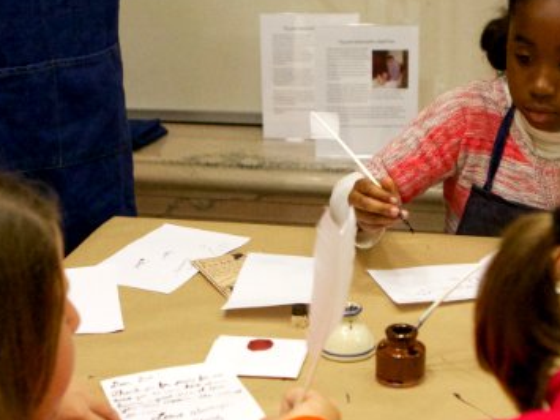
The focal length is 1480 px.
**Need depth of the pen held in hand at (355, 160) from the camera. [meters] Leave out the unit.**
1.93

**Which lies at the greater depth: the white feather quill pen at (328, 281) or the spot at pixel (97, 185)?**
spot at pixel (97, 185)

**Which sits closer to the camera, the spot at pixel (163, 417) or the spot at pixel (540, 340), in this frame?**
spot at pixel (540, 340)

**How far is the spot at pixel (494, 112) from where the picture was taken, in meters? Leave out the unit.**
2.22

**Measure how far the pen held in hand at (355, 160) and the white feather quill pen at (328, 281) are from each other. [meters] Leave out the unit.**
0.57

